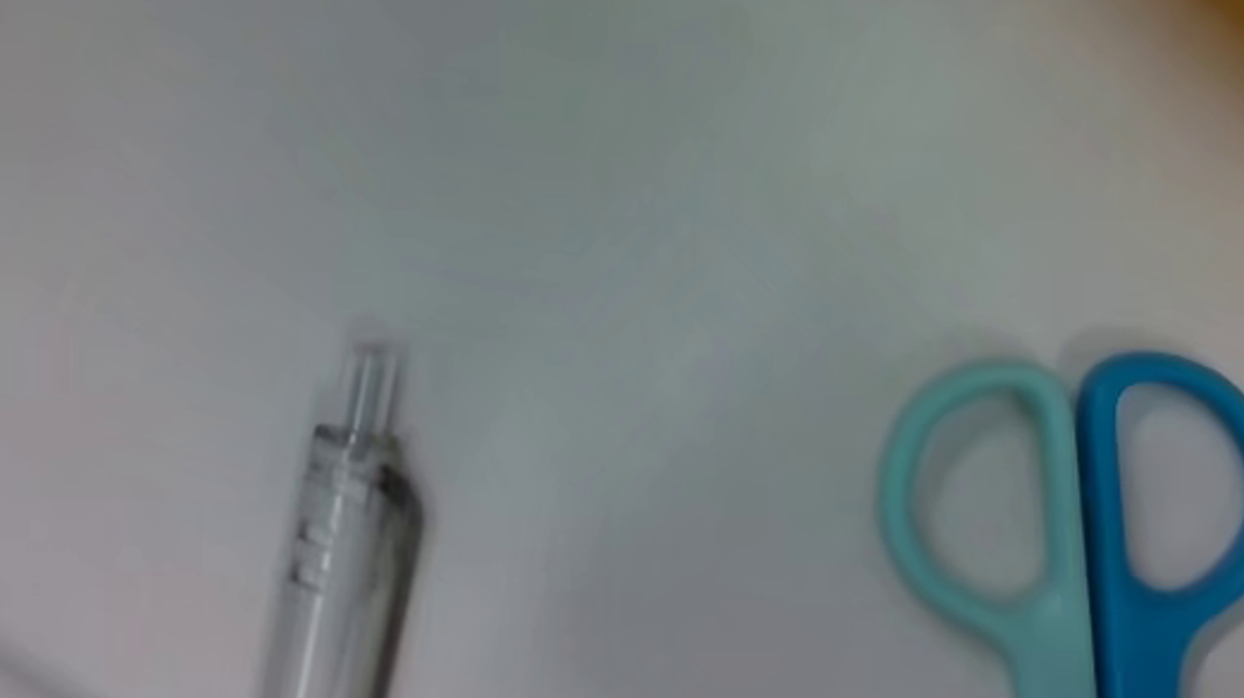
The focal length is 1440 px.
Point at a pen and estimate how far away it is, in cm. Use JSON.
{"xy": [346, 584], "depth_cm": 18.3}
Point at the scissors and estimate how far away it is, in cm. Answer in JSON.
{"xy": [1092, 656], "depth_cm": 18.5}
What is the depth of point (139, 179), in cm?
19.8
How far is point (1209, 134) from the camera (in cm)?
19.9
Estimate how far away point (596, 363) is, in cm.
19.4
